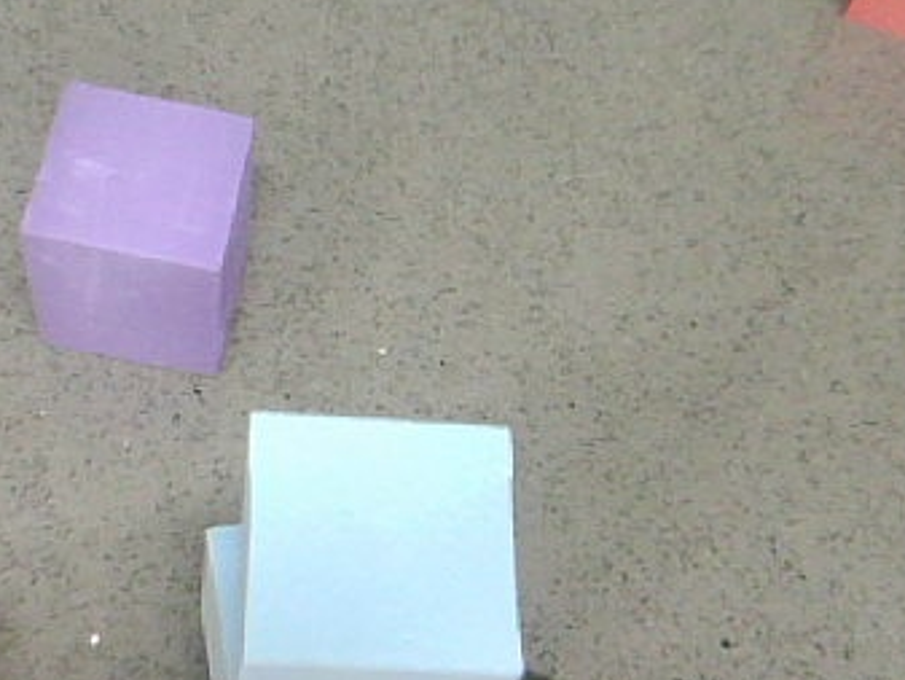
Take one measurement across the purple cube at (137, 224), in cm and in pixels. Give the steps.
Real size: about 8.2 cm
Opposite edges: (111, 357), (162, 101)
Apparent size = sqrt((162 - 111)^2 + (357 - 101)^2) = 261 px
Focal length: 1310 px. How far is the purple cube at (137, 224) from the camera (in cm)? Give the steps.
Depth = focal length * real size / apparent size = 1310 * 8.2 / 261 = 41.2 cm
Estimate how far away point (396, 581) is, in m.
0.276
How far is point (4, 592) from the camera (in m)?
0.394
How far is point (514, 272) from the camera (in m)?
0.468
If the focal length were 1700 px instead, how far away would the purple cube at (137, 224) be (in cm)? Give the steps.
Depth = focal length * real size / apparent size = 1700 * 8.2 / 261 = 53.4 cm
